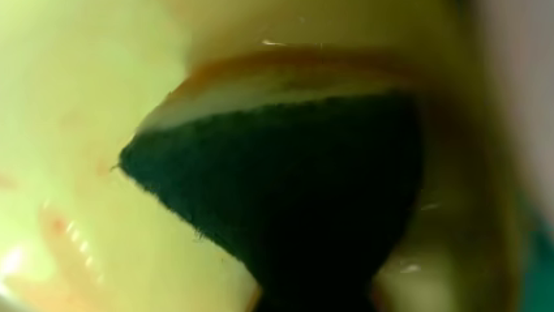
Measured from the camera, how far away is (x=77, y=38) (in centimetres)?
10.1

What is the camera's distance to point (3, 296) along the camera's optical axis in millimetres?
156

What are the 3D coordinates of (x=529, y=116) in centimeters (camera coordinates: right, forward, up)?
(4.8, 7.5, 0.7)

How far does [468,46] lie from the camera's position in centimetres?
7.3

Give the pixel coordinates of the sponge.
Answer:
(284, 179)

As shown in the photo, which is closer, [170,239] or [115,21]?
[115,21]

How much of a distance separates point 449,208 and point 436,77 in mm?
29

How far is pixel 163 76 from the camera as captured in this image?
97 mm

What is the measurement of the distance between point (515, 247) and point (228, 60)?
7.3 cm

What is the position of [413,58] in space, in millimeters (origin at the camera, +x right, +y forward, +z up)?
(26, 77, 19)

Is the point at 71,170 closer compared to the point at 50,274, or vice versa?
the point at 71,170

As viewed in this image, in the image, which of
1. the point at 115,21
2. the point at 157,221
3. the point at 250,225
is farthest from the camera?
the point at 157,221

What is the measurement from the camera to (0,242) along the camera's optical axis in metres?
0.144

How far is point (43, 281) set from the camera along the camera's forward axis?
14.4 centimetres

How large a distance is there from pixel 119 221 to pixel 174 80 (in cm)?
4.8

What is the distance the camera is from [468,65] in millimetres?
75

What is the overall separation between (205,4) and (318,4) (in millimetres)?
24

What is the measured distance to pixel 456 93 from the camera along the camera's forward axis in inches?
3.06
